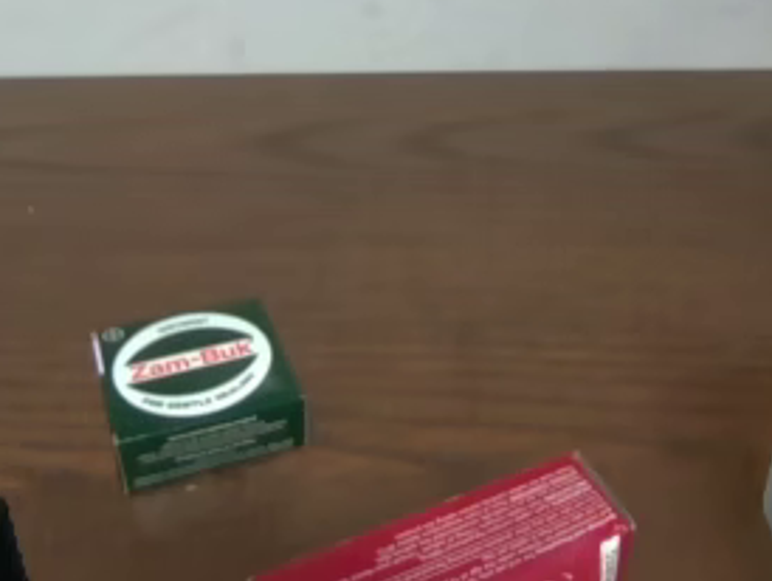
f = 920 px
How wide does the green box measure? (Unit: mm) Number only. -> 63
